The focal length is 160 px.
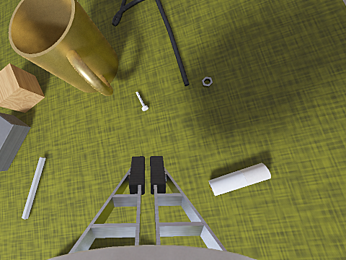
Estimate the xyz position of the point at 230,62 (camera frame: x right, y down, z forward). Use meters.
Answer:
(0.059, -0.072, 0.184)

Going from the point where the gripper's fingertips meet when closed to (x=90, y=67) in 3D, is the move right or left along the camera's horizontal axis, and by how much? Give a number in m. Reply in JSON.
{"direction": "left", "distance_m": 0.068}

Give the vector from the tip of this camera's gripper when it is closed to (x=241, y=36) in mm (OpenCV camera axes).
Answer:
(90, -121, 78)

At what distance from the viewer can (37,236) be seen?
177 mm

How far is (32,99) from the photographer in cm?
19.5

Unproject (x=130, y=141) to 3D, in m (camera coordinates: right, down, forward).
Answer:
(-0.051, 0.014, 0.183)

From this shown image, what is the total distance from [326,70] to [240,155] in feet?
0.360

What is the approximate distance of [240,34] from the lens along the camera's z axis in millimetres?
188

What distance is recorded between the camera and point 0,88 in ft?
0.569

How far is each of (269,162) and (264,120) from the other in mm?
40

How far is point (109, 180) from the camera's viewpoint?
179mm

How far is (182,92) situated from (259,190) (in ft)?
0.398

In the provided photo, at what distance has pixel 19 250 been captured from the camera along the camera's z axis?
177 mm

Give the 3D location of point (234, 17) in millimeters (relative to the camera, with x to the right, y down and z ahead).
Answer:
(66, -124, 191)

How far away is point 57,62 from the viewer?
0.427 feet

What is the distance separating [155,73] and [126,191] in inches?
5.50

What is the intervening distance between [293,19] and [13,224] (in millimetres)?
403

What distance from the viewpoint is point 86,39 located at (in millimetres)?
136

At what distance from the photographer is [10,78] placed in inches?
6.85

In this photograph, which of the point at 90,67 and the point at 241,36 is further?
the point at 241,36

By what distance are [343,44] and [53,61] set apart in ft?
0.865
